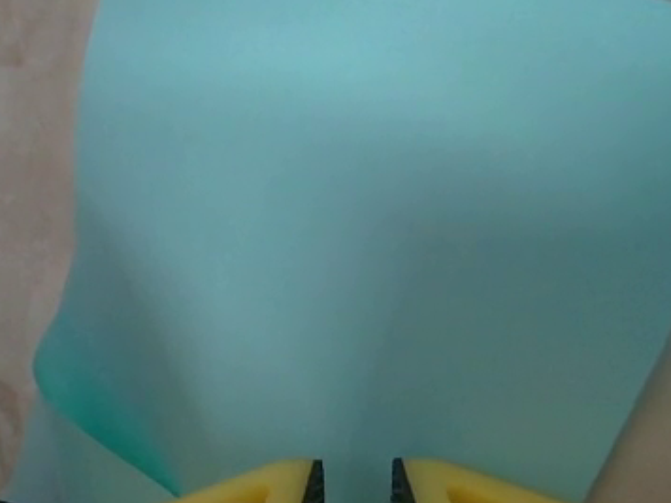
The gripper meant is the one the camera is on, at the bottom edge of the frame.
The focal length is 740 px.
(1) From the wrist cam's point of view, where is the paper at (413, 174) relative to the gripper's aim, horizontally and vertically? Measure in cm.
Solution: right by 0.7 cm and up by 3.6 cm
(2) What's the z-distance of the paper at (413, 174) from the camera? Measure in cm.
Solution: 9.4 cm
